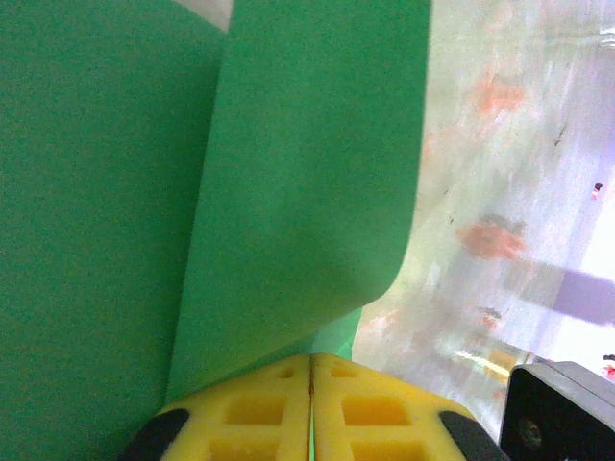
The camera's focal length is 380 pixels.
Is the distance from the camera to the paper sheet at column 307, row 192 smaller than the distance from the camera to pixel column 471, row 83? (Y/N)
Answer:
Y
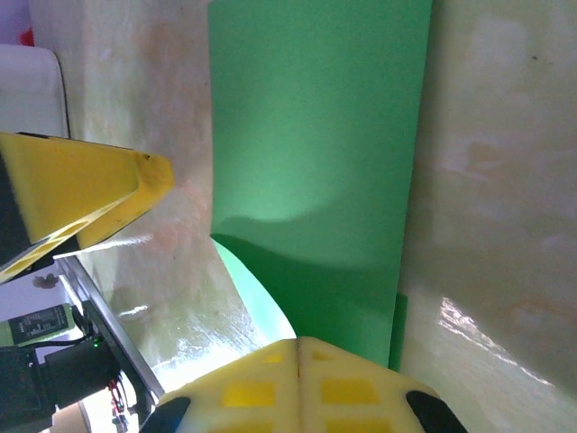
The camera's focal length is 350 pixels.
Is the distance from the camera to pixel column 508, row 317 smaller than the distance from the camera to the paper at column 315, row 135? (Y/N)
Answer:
Y
